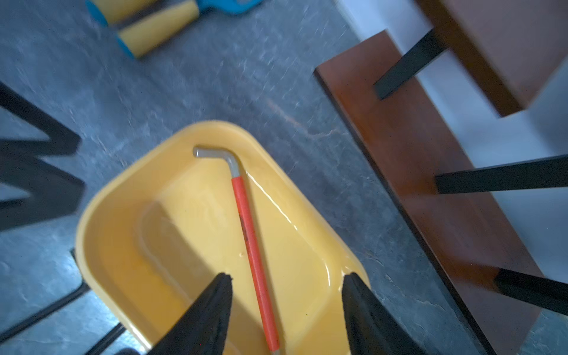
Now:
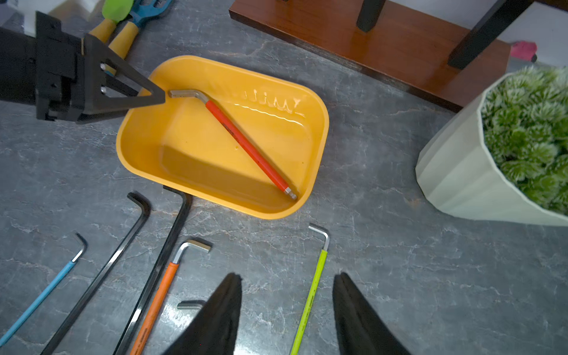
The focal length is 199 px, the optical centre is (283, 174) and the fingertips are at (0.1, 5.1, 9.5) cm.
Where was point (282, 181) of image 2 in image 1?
[275, 335]
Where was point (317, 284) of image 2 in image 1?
out of view
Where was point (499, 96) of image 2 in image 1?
out of view
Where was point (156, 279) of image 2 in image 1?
out of view
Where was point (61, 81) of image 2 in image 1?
out of view
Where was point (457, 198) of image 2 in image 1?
out of view
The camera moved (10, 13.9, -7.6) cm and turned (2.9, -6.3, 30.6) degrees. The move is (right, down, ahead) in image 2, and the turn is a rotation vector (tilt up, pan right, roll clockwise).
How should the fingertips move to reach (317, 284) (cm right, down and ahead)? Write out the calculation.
In image 1: out of view, so can't triangulate
Depth by eye ~ 24.9 cm
Right of the camera ~ 4.2 cm
Down from the camera ~ 12.9 cm
Offset = (right, down, depth) - fingertips = (4.2, 12.9, 24.9) - (0.1, 5.1, 9.5) = (4.1, 7.8, 15.4) cm
Between the fingers? no
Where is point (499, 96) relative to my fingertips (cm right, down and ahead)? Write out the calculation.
In image 1: out of view, so can't triangulate
Depth by eye ~ 18.4 cm
Right of the camera ~ 20.0 cm
Down from the camera ~ -6.7 cm
Offset = (right, down, depth) - fingertips = (20.0, -6.7, 18.4) - (0.1, 5.1, 9.5) = (19.9, -11.8, 8.9) cm
Between the fingers? no
